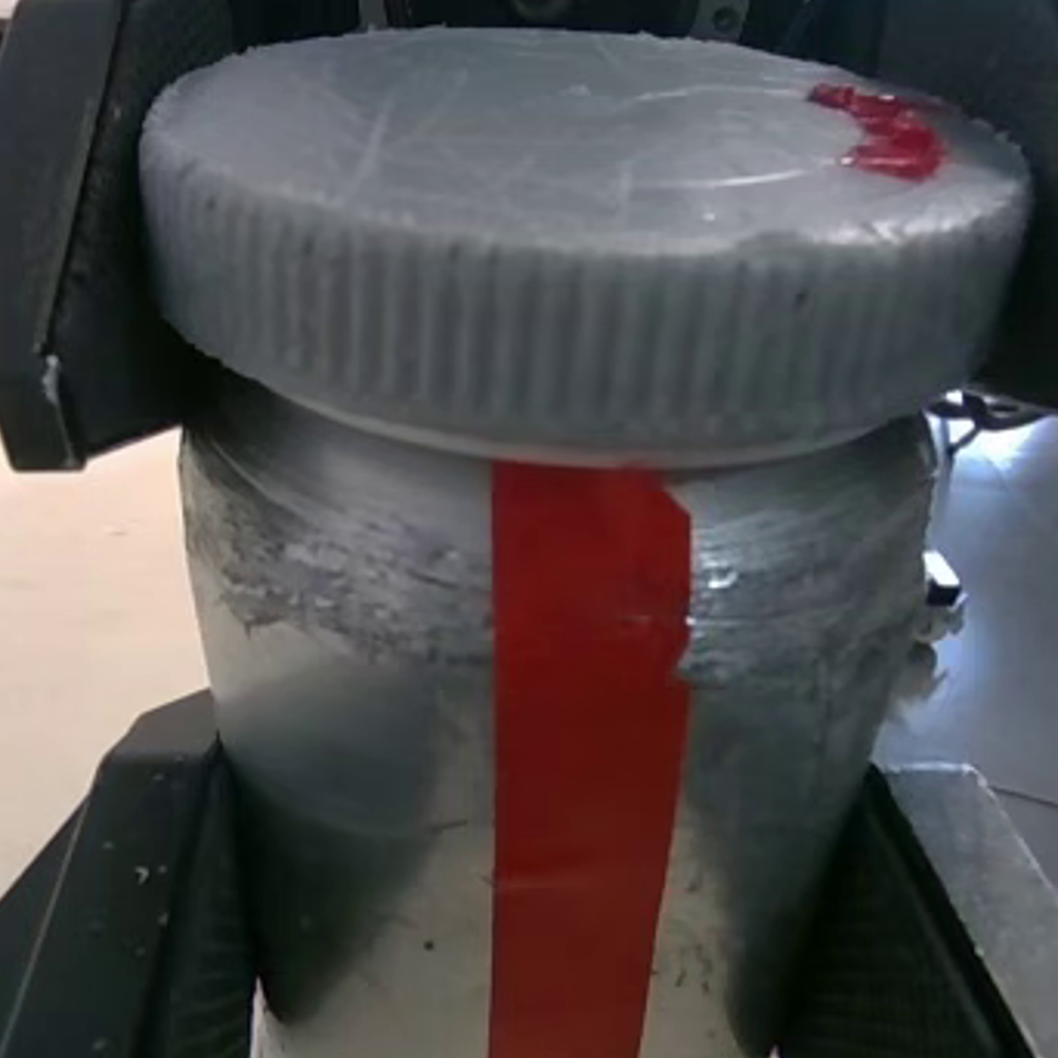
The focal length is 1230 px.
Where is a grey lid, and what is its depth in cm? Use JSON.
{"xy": [765, 317], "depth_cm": 5.3}
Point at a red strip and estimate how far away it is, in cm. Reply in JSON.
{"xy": [592, 546], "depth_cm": 5.8}
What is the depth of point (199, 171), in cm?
5.8
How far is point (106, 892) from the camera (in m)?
0.068
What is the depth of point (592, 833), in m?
0.065
